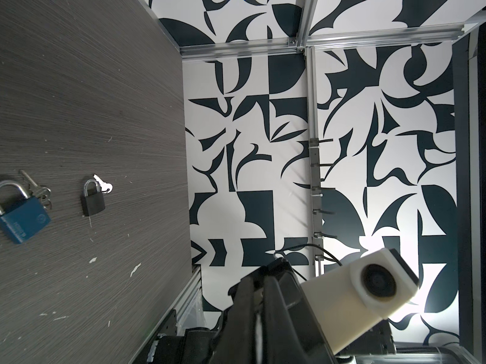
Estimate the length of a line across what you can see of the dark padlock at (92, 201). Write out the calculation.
Physical span ≈ 5.3 cm
Endpoints: (89, 179), (95, 214)
Span in pixels = √((95 − 89)² + (214 − 179)²) = 36 px
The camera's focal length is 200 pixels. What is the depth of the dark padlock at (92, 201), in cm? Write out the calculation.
Distance from the camera = focal length × physical span / span in pixels = 200 × 5.3 / 36 = 29.4 cm
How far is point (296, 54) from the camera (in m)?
0.73
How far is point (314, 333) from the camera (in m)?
0.14
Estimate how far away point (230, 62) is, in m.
0.75
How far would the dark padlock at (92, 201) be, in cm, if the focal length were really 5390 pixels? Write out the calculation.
Distance from the camera = focal length × physical span / span in pixels = 5390 × 5.3 / 36 = 793.5 cm
